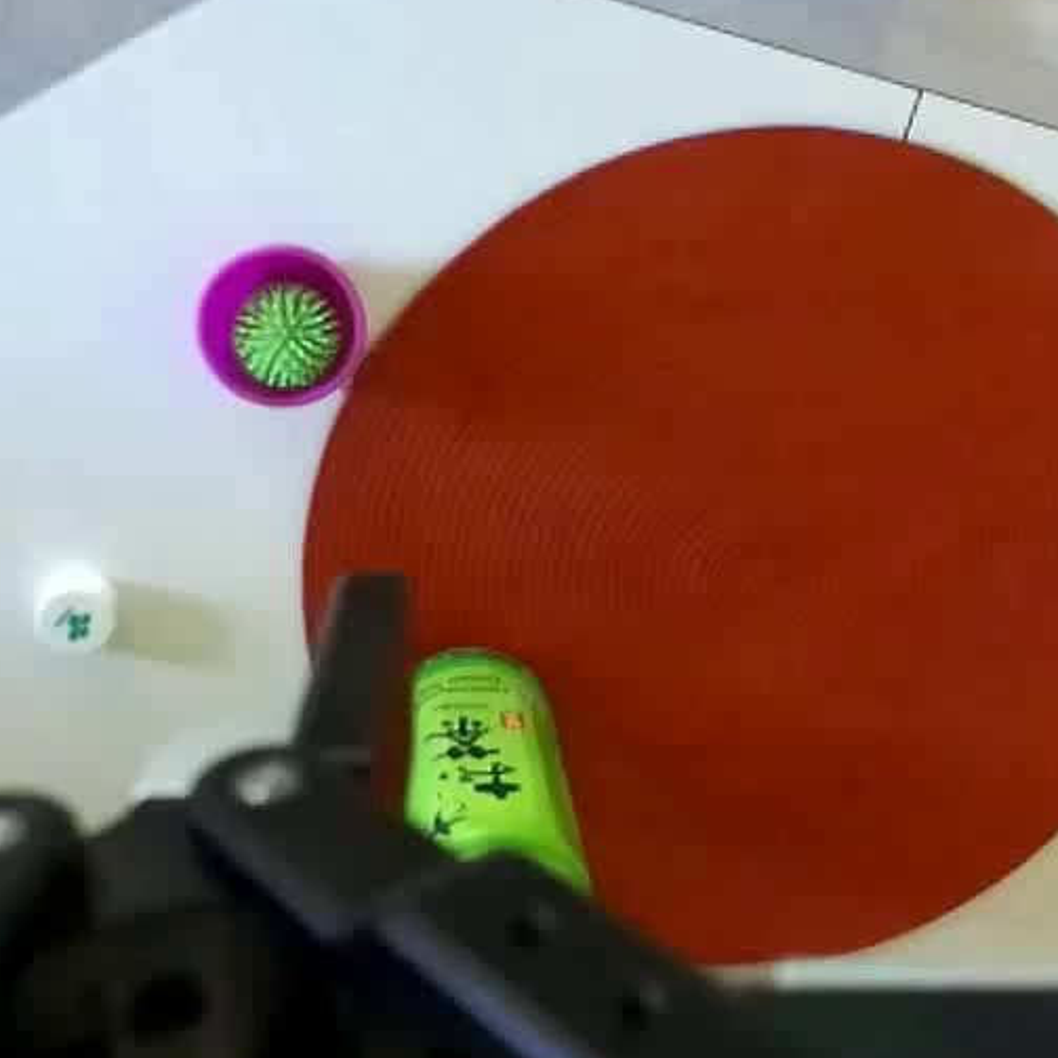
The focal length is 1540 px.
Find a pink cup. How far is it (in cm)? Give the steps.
Position in the image: (217, 335)
Edge pixels: (196, 327), (364, 327)
Span in pixels = 364 - 196 = 168 px
Actual span ~ 6.0 cm
Distance from the camera = focal length * actual span / span in pixels = 1540 * 6.0 / 168 = 55.0 cm
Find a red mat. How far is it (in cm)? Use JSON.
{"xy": [749, 501], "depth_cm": 61.2}
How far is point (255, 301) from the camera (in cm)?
54.9
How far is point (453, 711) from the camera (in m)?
0.581
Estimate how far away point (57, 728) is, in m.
0.624
